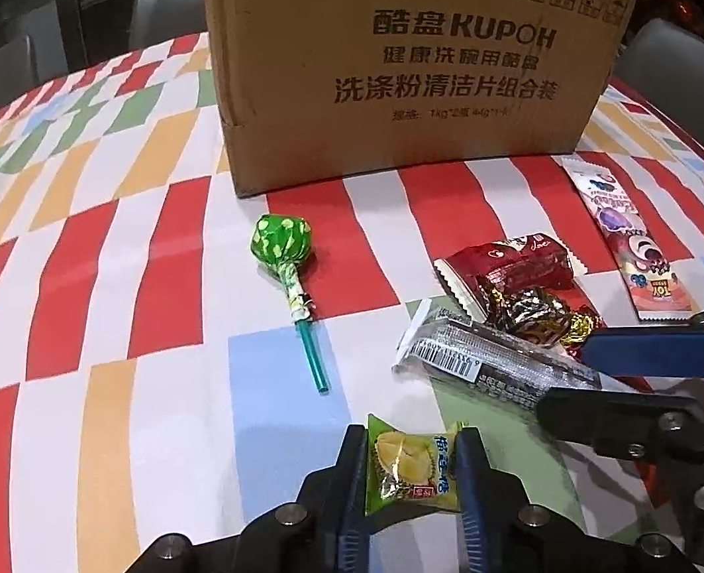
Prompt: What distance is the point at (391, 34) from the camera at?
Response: 16 centimetres

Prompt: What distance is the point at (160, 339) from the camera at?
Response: 15 centimetres

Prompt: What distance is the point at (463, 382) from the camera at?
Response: 14 centimetres

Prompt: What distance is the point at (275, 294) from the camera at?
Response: 17 centimetres

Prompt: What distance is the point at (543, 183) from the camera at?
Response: 23 centimetres

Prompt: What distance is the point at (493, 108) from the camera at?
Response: 21 centimetres

